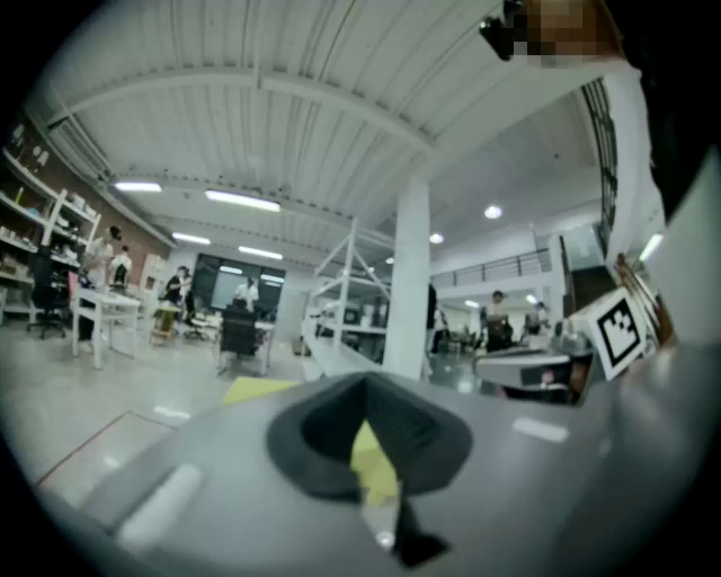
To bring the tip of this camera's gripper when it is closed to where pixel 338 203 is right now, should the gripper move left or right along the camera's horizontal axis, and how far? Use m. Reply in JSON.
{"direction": "left", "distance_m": 0.390}

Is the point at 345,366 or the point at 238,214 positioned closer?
the point at 345,366

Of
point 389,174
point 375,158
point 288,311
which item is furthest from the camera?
point 288,311

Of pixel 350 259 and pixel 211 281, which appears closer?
pixel 350 259

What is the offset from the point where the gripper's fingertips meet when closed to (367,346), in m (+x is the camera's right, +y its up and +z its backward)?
(0.138, -1.361, -3.878)

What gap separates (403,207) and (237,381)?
1.92m

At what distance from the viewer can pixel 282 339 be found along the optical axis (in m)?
5.14

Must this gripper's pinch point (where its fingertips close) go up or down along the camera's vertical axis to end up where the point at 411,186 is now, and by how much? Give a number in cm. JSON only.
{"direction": "up", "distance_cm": 109.6}

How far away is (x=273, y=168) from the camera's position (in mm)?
1887

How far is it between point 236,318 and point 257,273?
139.54 inches

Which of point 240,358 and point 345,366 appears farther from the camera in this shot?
point 240,358

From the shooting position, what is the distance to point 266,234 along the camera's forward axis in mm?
3954

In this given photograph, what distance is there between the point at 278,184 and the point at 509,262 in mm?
7555

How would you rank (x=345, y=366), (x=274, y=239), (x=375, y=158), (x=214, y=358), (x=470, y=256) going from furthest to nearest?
1. (x=470, y=256)
2. (x=274, y=239)
3. (x=214, y=358)
4. (x=375, y=158)
5. (x=345, y=366)

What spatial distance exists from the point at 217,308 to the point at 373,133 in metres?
5.92

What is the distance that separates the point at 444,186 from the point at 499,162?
119.5cm

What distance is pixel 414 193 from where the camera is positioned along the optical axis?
1545mm

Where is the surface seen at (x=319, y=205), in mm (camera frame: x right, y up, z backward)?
(-729, 1425, -2708)

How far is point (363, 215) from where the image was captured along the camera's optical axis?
2.88m

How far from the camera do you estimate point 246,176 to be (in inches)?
78.02

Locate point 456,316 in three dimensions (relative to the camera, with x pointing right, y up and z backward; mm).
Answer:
(4535, -1329, -7446)

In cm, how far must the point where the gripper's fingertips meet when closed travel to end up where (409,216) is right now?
162.1

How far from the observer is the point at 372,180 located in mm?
2054

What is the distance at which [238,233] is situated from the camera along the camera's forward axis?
378.6cm

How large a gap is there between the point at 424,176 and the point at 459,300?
23.493 ft

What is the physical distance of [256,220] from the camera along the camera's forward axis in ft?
10.72

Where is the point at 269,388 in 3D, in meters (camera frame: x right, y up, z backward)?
(-0.483, -0.525, -0.753)
